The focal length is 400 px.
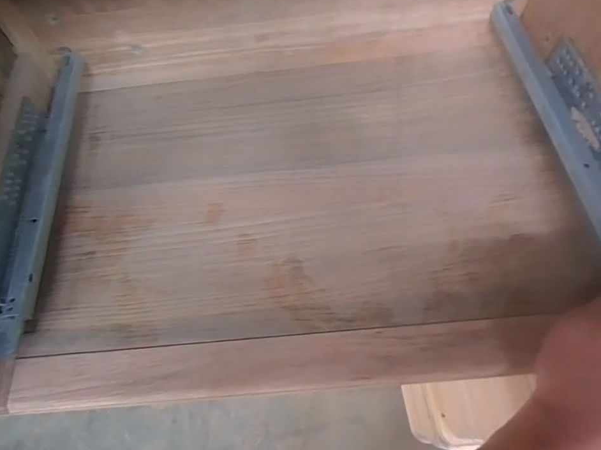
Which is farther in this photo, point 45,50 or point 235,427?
point 235,427

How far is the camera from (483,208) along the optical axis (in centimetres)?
41.5

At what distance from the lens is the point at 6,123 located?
404mm

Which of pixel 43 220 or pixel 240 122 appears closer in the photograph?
pixel 43 220

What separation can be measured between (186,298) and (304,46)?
0.34m

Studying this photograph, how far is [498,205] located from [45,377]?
450 mm

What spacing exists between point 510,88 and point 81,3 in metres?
0.50

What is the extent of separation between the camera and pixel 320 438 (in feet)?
4.04

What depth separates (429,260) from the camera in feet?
1.28

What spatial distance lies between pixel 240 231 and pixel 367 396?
3.466 ft

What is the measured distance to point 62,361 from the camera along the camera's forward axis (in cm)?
34.4

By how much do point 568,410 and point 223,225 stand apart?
318 mm

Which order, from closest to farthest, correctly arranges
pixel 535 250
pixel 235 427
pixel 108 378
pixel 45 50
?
pixel 108 378 → pixel 535 250 → pixel 45 50 → pixel 235 427

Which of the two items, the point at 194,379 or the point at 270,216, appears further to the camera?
the point at 270,216

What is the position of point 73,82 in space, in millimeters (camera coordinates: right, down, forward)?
(-285, -178, 483)

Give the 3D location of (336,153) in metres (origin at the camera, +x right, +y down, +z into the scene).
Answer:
(0.039, -0.080, 0.451)

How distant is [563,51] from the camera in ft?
1.46

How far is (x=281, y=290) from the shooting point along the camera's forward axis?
1.225ft

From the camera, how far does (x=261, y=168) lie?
17.04 inches

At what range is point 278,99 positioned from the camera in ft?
1.60

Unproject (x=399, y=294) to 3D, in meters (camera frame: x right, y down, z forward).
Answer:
(0.089, 0.063, 0.375)

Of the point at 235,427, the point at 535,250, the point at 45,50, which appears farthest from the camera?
the point at 235,427

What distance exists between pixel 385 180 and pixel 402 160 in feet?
0.10
